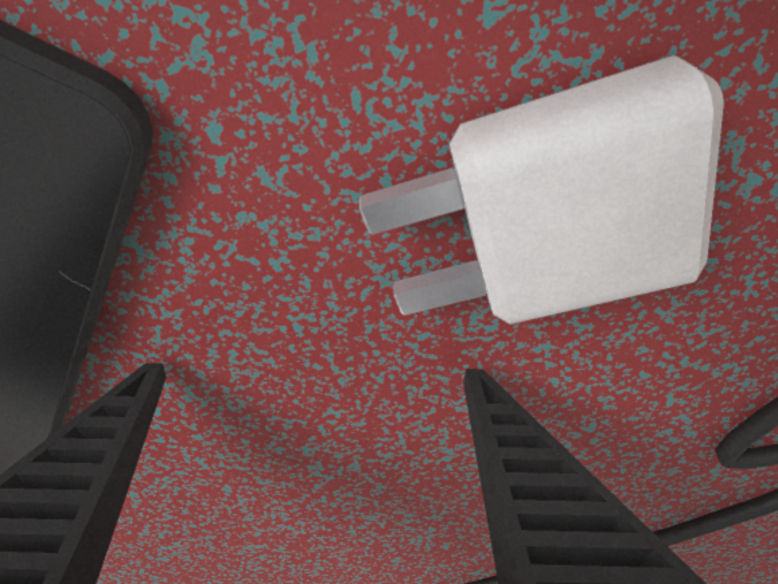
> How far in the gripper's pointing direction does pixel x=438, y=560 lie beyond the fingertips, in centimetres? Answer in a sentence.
Projected onto the approach axis, the distance from the fingertips to pixel x=438, y=560 comes to 0.7 cm.
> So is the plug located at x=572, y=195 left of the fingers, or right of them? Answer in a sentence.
From the hand's current position, the plug located at x=572, y=195 is to the right.
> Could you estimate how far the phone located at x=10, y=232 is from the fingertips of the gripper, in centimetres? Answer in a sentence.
The straight-line distance between the gripper tips and the phone located at x=10, y=232 is 7.3 cm.
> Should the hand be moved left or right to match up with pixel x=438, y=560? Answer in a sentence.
With respect to the fingers, pixel x=438, y=560 is located on the right.
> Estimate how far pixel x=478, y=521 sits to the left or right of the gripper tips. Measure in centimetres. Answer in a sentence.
I need to move sideways to line up with pixel x=478, y=521, and the move is 5.7 cm right.
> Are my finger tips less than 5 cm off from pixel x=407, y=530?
No
